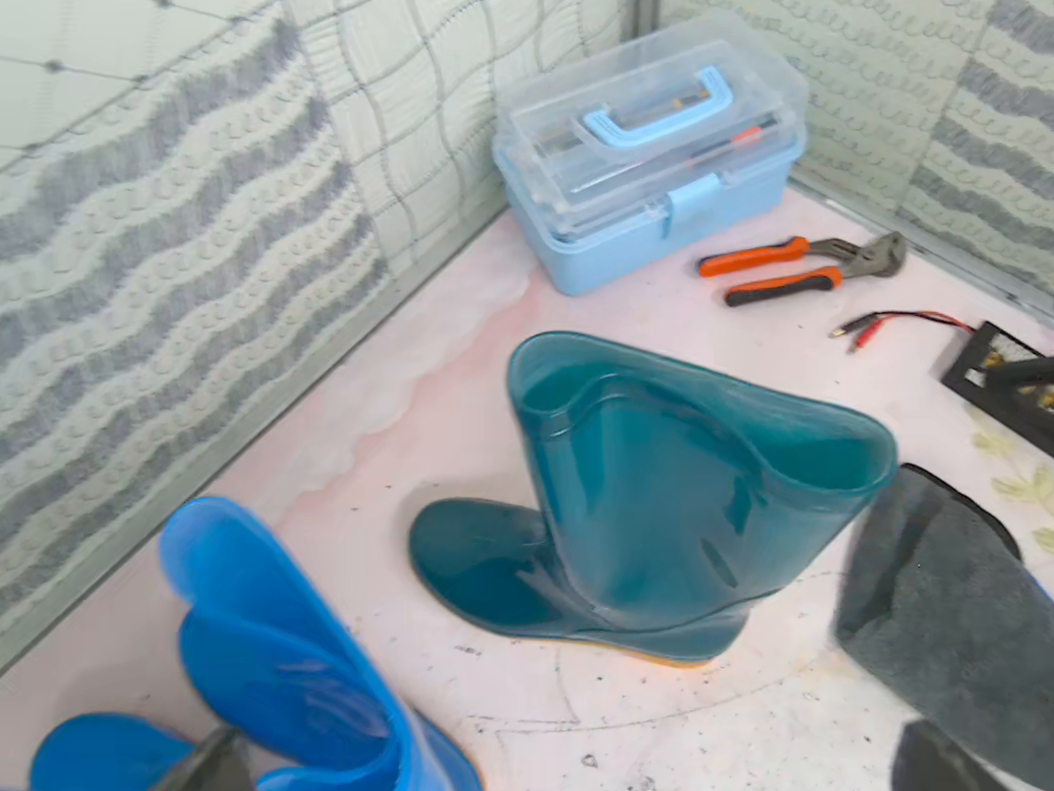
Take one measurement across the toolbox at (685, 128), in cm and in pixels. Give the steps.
Real size ≈ 27.5 cm
Opposite edges: (511, 206), (801, 77)
Size in pixels = √((801 - 511)² + (206 - 77)²) = 317 px
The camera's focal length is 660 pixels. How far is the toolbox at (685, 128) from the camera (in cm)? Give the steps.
Depth = focal length × real size / size in pixels = 660 × 27.5 / 317 = 57.3 cm
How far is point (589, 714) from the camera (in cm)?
45.7
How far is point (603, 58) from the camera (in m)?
0.606
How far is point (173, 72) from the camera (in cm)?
41.4
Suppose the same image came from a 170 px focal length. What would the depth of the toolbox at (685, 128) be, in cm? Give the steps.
Depth = focal length × real size / size in pixels = 170 × 27.5 / 317 = 14.7 cm
